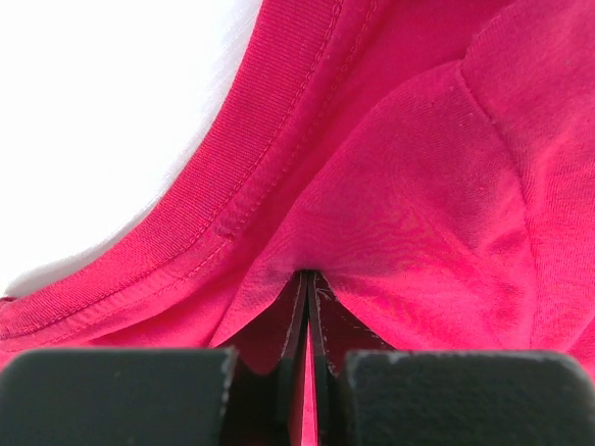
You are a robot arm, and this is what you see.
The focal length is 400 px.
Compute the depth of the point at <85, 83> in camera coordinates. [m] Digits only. 0.126
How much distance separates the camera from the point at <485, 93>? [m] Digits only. 0.112
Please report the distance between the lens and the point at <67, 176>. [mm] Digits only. 144
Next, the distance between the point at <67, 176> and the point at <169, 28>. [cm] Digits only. 6.6
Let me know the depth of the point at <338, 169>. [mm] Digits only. 128
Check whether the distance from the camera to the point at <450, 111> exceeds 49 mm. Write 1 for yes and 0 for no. 1
